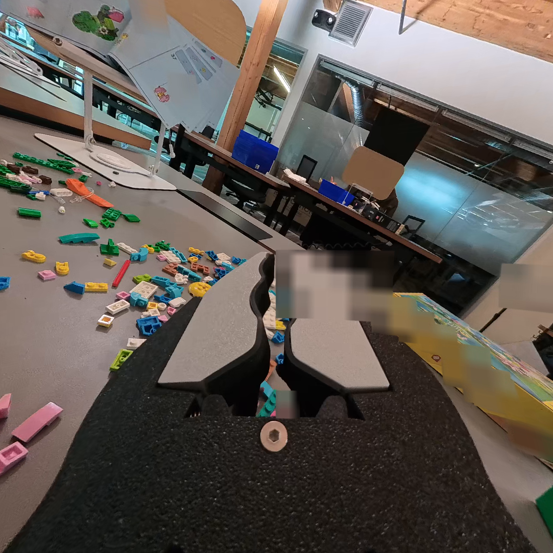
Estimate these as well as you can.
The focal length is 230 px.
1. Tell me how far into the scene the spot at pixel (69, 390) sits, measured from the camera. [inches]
Around 5.3 in
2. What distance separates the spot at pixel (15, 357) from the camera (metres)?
Around 0.136 m
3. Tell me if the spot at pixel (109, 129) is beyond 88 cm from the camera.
No
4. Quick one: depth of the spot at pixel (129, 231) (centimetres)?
Around 31.2 cm
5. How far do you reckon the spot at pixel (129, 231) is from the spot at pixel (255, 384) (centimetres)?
Around 31.9 cm
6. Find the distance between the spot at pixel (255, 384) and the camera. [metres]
Around 0.075 m
